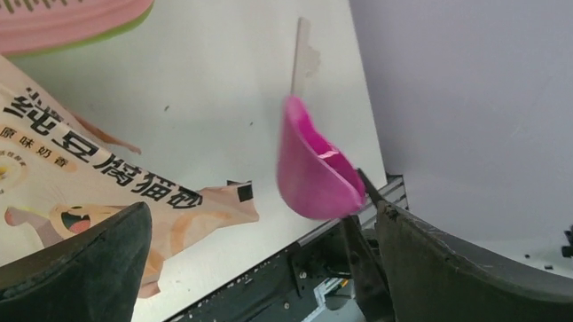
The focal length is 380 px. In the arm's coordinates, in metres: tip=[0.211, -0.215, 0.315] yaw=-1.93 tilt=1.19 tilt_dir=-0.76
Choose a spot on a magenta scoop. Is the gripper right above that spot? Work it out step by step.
Magenta scoop: at (320, 185)
Spot straight below the gripper: (77, 214)
Offset right in the image ≈ 0.070 m
Offset up in the image ≈ 0.015 m
Image right, in the arm's axes = (cos(yaw), sin(yaw)) = (cos(-1.93), sin(-1.93)) = (-0.352, -0.936)
Image up, in the arm's axes = (-sin(yaw), cos(yaw)) = (0.936, -0.352)
Move = offset right * image right + offset up * image up = 0.070 * (-0.352, -0.936) + 0.015 * (0.936, -0.352) = (-0.011, -0.071) m
Target = tip + move = (0.211, -0.215) + (-0.011, -0.071) = (0.200, -0.286) m
Length of the move = sqrt((-0.011)^2 + (-0.071)^2) = 0.072 m
Lined up (within 0.02 m)? 0.072 >= 0.02, so no
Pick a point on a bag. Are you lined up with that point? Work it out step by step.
Bag: at (9, 178)
Spot straight below the gripper: (77, 214)
Offset right in the image ≈ -0.052 m
Offset up in the image ≈ 0.024 m
Image right, in the arm's axes = (cos(yaw), sin(yaw)) = (cos(-1.93), sin(-1.93)) = (-0.352, -0.936)
Image up, in the arm's axes = (-sin(yaw), cos(yaw)) = (0.936, -0.352)
Move = offset right * image right + offset up * image up = -0.052 * (-0.352, -0.936) + 0.024 * (0.936, -0.352) = (0.041, 0.040) m
Target = tip + move = (0.211, -0.215) + (0.041, 0.040) = (0.252, -0.175) m
Length of the move = sqrt(0.041^2 + 0.040^2) = 0.057 m
Lined up (within 0.02 m)? 0.057 >= 0.02, so no
